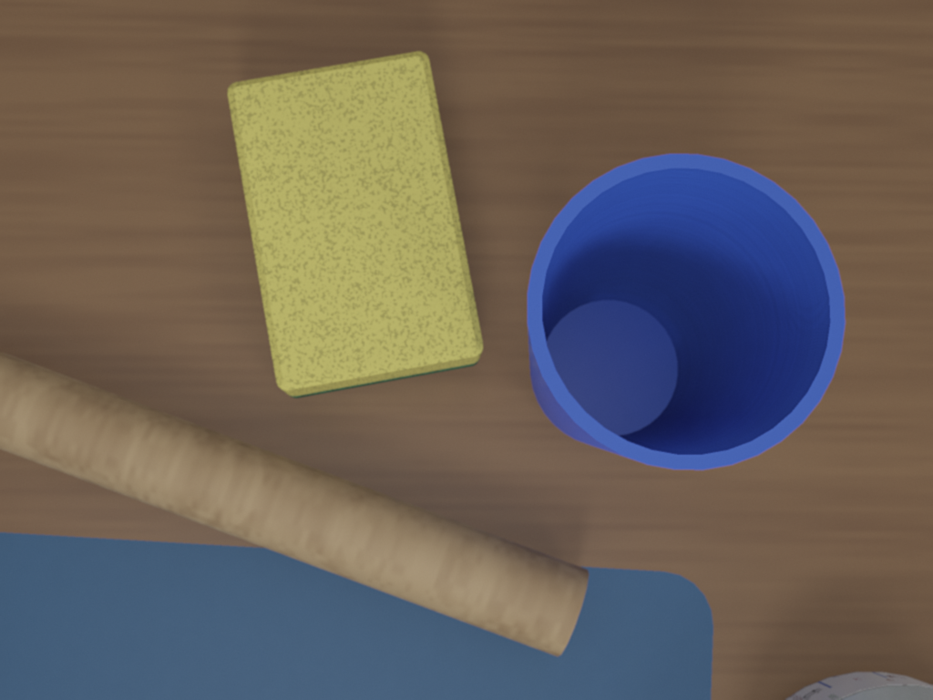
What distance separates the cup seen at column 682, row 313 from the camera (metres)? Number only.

0.345

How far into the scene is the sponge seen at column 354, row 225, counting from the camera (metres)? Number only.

0.342

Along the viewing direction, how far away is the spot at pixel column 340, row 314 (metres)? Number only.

0.339

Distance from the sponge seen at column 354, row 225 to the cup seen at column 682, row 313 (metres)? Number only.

0.093

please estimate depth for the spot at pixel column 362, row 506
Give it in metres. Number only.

0.337

